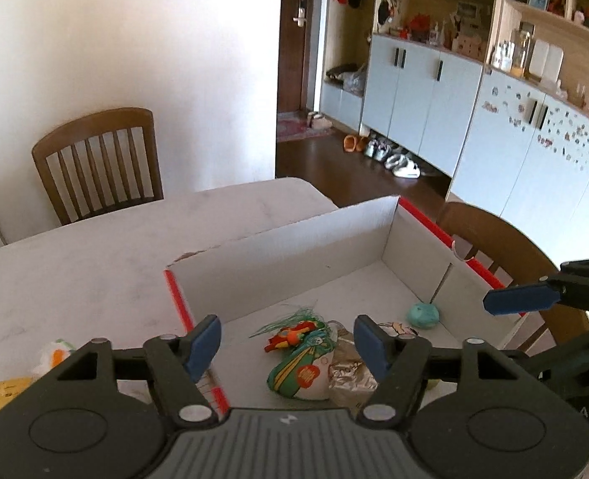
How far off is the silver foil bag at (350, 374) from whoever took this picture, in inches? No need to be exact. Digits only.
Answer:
10
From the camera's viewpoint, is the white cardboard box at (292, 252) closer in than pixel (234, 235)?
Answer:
yep
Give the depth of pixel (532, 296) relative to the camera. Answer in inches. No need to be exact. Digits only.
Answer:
6
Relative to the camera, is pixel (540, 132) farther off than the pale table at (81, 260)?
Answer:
yep
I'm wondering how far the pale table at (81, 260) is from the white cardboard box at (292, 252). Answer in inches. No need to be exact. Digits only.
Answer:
13
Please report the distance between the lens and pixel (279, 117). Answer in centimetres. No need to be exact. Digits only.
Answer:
293
